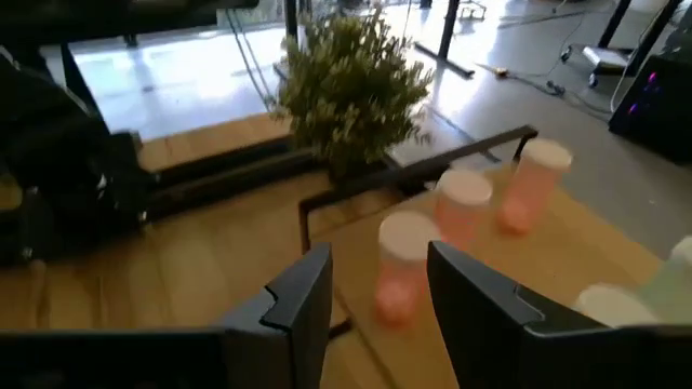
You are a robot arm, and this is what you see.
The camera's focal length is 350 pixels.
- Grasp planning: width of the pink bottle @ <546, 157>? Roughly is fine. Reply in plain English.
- That'd be about 23 millimeters.
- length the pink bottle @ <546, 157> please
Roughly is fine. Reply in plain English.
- That's around 64 millimeters.
